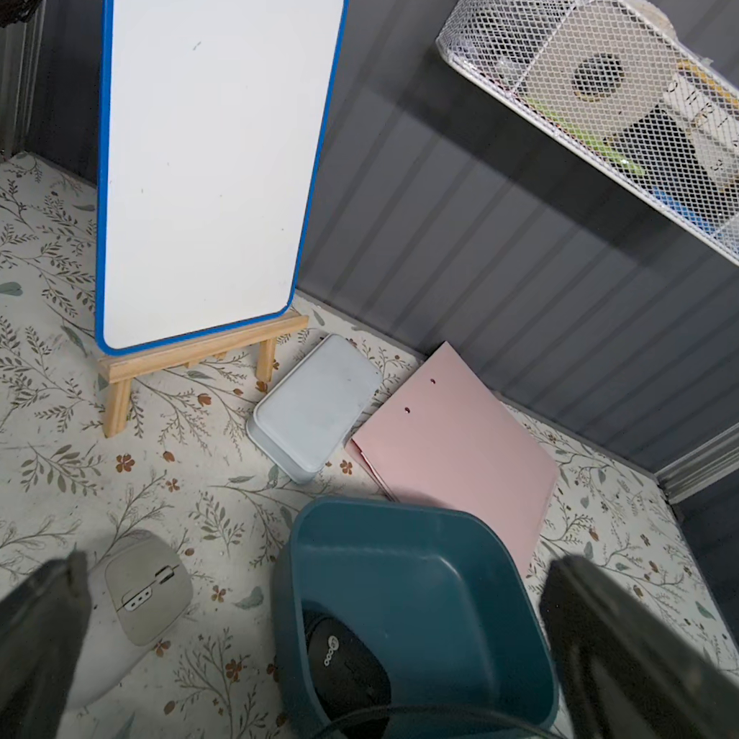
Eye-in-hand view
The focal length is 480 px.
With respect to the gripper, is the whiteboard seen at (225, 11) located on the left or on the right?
left

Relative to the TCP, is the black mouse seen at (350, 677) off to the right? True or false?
true

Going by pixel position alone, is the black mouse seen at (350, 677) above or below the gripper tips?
below

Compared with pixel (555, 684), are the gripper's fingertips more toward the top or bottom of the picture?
top

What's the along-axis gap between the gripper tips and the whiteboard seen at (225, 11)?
about 33.3 centimetres

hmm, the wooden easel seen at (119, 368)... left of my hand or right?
left

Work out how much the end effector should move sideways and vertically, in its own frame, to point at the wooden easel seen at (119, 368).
left by 14.7 centimetres, down by 12.3 centimetres

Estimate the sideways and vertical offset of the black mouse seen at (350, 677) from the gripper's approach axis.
right by 3.2 centimetres, down by 30.6 centimetres

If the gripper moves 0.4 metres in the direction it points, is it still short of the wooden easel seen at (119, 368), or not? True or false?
false

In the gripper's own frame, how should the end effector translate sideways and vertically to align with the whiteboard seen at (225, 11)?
left by 5.8 centimetres, up by 10.8 centimetres

